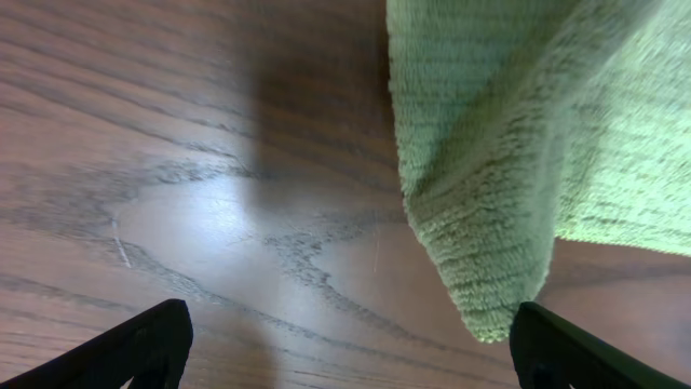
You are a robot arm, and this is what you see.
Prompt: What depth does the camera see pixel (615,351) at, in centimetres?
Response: 6.5

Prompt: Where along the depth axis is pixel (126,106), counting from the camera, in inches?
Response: 4.9

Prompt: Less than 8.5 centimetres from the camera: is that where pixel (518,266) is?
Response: no

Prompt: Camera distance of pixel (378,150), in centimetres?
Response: 13.8

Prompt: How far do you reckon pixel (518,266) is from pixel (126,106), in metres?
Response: 0.144

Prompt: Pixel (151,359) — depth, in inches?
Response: 3.1

